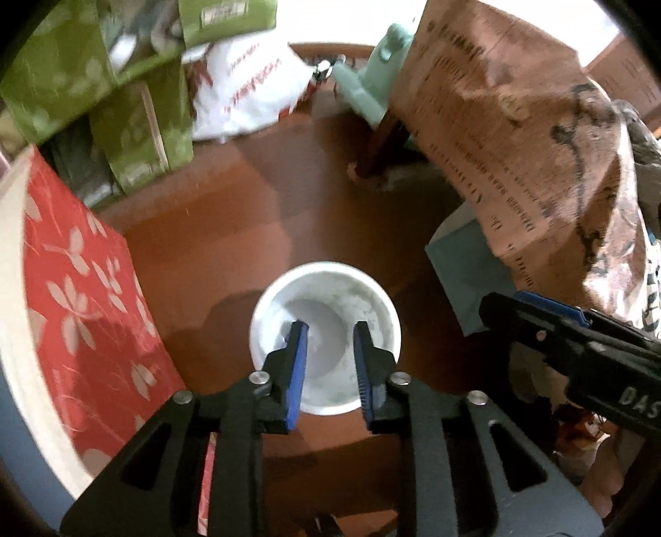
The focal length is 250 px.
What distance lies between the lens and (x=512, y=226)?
0.202 meters

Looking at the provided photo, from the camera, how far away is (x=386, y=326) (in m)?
0.324

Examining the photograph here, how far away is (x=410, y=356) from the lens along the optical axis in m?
0.496

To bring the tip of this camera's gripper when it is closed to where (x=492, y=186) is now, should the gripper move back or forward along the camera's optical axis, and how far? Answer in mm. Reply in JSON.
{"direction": "forward", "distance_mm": 117}

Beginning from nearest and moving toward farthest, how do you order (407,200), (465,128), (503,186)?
(503,186), (465,128), (407,200)

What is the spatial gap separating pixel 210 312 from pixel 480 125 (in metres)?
0.515

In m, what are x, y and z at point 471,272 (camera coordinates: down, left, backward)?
(0.012, -0.295, -0.474)

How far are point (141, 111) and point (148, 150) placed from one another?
0.327 feet

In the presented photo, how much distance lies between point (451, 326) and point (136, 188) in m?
0.799

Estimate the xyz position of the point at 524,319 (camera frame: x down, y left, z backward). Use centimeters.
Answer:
(2.2, -8.2, -8.2)

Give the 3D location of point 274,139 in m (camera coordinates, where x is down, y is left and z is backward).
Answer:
(-0.314, 0.140, -0.561)

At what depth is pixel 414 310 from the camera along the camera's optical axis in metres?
0.527

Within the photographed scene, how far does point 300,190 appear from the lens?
53.7 centimetres

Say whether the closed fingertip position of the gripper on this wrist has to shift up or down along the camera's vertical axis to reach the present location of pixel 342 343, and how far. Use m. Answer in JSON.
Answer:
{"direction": "down", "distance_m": 0.105}

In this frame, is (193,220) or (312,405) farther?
(193,220)

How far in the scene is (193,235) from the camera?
17.83 inches

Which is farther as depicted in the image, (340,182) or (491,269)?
(340,182)

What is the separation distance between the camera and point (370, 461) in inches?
16.35

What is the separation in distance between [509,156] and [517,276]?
0.143 meters

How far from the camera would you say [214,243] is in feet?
1.510

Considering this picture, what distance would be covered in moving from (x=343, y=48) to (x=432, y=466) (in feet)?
3.594

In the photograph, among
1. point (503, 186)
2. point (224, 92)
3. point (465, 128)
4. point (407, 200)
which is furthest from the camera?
point (407, 200)

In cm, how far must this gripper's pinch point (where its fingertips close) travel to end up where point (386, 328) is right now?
21.1

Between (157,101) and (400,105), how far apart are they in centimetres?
41.7

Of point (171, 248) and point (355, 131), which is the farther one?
point (355, 131)

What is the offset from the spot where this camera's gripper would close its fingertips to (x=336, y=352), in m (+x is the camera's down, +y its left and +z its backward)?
(0.122, -0.011, -0.312)

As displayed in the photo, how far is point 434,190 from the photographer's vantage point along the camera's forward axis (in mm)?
641
